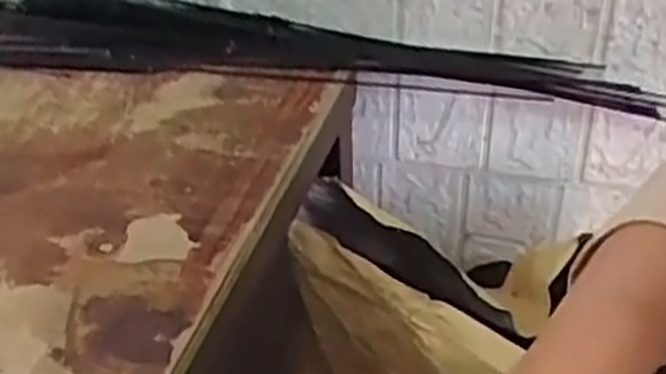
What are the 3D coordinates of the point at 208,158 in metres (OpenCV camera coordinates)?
(-0.083, -0.019, 0.590)

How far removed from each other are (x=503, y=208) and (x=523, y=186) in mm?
31

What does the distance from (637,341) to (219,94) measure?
0.421 metres

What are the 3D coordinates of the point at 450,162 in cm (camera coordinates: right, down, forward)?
(9.7, -2.0, 73.5)

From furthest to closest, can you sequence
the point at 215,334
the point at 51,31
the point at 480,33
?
the point at 215,334
the point at 51,31
the point at 480,33

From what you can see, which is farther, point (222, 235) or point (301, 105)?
point (301, 105)

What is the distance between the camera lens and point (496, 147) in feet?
2.320

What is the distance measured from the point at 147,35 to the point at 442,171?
265 mm

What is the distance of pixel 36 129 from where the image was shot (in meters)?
0.620

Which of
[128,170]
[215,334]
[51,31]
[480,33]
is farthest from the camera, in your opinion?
[215,334]

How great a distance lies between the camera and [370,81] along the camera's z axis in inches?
26.19

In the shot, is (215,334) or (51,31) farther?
(215,334)

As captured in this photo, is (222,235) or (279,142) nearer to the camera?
(222,235)

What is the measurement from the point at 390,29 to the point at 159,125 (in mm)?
193

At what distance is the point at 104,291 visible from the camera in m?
0.494

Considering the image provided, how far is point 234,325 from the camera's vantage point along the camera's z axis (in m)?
0.791

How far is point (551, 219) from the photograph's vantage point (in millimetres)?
748

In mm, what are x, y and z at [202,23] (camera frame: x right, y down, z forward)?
(-103, -129, 695)

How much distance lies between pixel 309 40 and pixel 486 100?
0.452 feet

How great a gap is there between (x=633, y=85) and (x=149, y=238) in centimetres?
35.7

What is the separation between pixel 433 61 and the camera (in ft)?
2.281

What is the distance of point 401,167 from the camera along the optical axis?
2.458 feet

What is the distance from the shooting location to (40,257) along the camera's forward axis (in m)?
0.519
